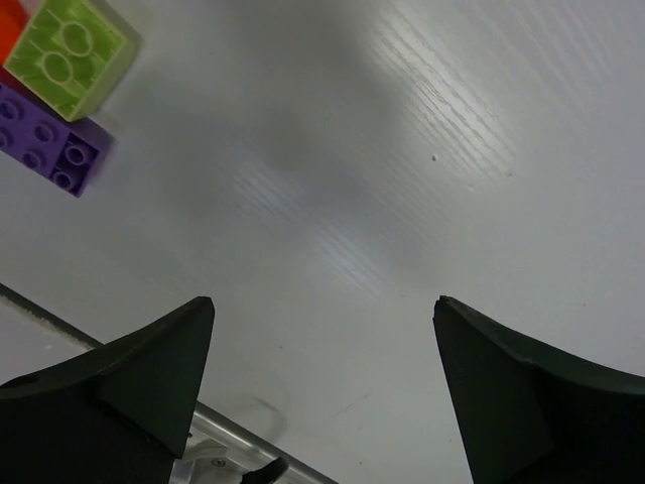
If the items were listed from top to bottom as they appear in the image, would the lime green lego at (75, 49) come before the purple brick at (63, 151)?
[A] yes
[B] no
A
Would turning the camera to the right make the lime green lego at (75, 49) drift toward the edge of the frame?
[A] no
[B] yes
B
